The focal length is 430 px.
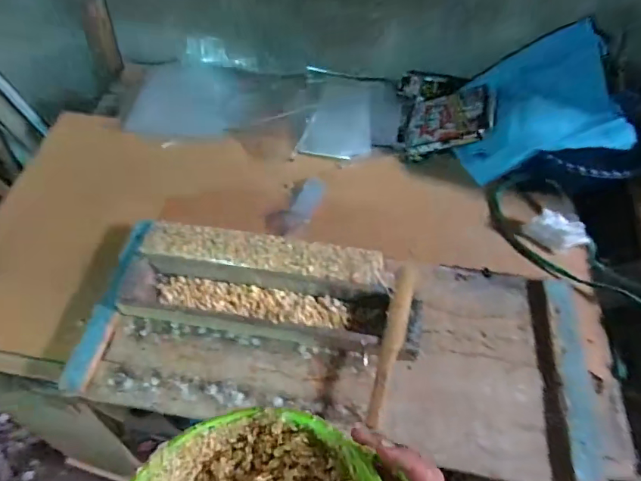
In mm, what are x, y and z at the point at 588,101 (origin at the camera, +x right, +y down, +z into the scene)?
(436, -226, 726)

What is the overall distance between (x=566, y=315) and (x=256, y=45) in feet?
2.610

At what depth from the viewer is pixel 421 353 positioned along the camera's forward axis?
60.2cm

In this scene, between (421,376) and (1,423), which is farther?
(1,423)

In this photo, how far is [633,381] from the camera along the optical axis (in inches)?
25.07

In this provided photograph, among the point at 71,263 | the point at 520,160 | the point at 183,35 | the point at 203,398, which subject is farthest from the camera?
the point at 183,35

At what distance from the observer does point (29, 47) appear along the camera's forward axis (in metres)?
1.137

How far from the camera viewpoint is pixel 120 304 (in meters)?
0.617

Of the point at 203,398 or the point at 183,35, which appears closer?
the point at 203,398

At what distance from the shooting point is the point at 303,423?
375mm

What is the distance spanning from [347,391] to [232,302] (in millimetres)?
210

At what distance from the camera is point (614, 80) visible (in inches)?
32.12

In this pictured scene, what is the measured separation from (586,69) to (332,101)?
444 mm

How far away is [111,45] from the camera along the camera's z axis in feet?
3.232

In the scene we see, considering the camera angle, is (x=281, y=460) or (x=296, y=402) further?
(x=296, y=402)

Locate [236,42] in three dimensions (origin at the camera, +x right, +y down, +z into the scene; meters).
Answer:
(-0.189, -0.442, 0.952)

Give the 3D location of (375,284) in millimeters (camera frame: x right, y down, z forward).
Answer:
(79, 64, 626)

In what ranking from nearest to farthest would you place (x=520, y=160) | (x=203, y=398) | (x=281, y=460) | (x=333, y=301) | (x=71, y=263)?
(x=281, y=460) < (x=203, y=398) < (x=333, y=301) < (x=520, y=160) < (x=71, y=263)

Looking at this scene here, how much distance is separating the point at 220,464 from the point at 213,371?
0.218 metres

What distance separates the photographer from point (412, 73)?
0.914 m

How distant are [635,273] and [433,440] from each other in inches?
17.76

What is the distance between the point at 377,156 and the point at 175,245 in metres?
0.428

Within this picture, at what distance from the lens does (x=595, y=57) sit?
744 mm
